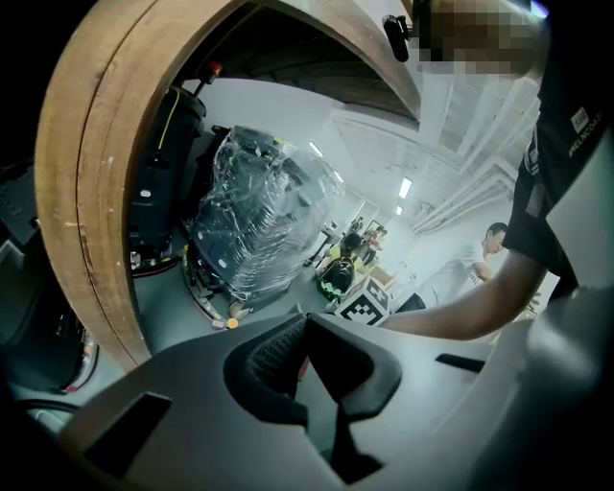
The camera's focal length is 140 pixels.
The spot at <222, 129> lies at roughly 932 mm from the camera.
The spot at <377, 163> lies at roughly 3418 mm from the camera.
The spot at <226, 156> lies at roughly 558 mm from the camera.
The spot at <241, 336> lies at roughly 62 mm from the camera.
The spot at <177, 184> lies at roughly 631 mm from the camera.
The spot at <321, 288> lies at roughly 1866 mm from the camera.
